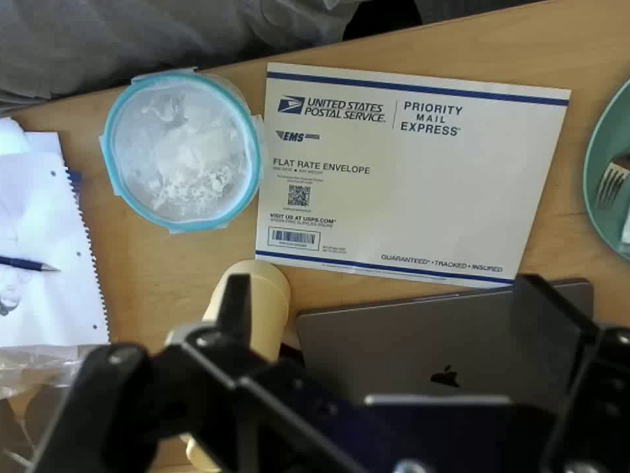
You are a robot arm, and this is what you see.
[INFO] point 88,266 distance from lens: 60.3 cm
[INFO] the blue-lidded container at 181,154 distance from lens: 47.7 cm
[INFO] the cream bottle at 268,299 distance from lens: 52.2 cm
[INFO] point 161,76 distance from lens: 44.3 cm
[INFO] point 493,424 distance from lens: 9.3 cm
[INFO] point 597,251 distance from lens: 56.8 cm
